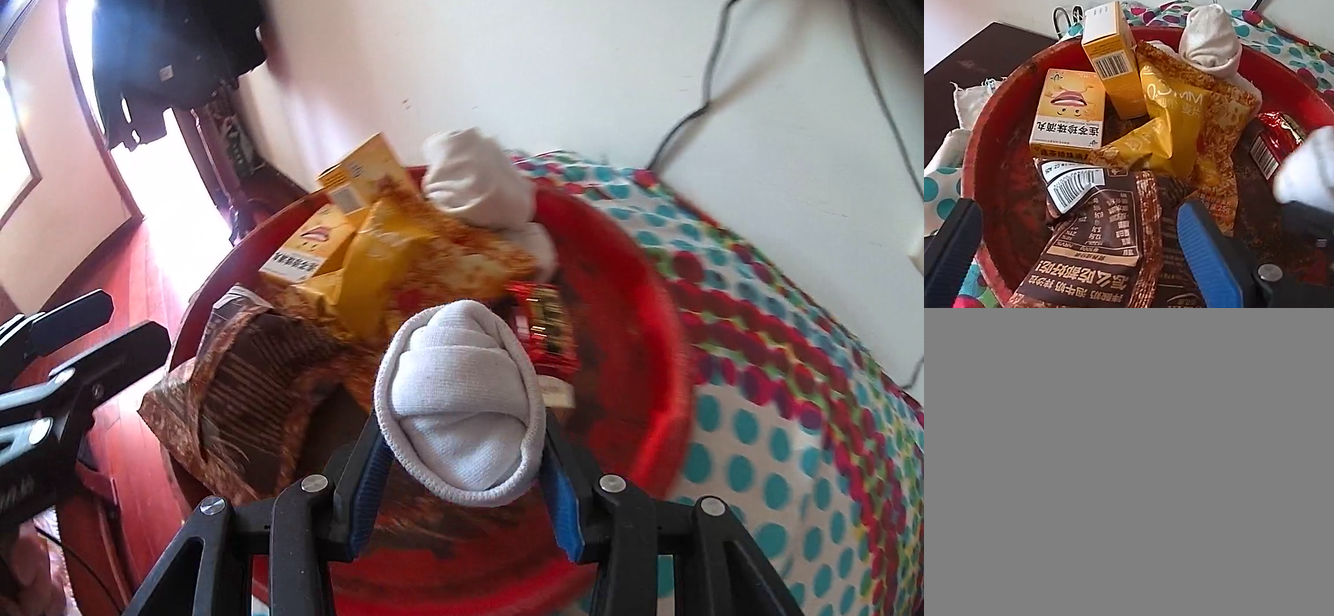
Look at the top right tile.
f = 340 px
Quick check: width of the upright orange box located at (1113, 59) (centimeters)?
3.3cm.
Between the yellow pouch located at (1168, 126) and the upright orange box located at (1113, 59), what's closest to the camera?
The yellow pouch.
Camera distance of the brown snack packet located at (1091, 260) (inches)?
5.9in.
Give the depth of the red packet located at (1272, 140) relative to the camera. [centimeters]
24.6cm.
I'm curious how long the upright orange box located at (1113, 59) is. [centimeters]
9.9cm.
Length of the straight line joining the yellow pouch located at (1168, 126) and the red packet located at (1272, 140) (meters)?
0.102m.
